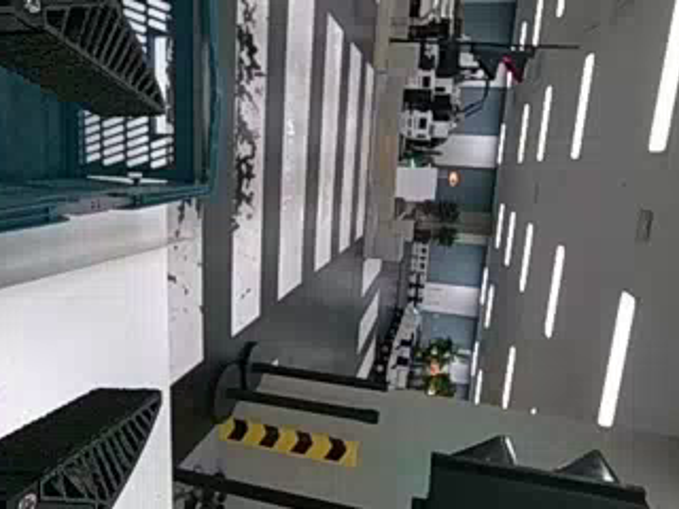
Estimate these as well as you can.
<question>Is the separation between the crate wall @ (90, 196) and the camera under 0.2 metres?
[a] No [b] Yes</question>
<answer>[a]</answer>
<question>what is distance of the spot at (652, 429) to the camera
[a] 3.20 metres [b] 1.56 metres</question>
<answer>[a]</answer>
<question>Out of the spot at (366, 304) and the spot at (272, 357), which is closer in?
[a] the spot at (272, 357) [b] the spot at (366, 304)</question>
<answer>[a]</answer>
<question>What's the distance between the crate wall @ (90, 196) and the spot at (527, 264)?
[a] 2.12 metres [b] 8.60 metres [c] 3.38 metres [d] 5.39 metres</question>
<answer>[b]</answer>
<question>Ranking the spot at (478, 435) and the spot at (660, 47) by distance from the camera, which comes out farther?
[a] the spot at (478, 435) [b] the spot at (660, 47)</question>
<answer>[b]</answer>
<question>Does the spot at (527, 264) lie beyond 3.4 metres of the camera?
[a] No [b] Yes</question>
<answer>[b]</answer>
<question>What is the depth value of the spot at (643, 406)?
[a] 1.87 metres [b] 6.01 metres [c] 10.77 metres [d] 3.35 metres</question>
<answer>[d]</answer>
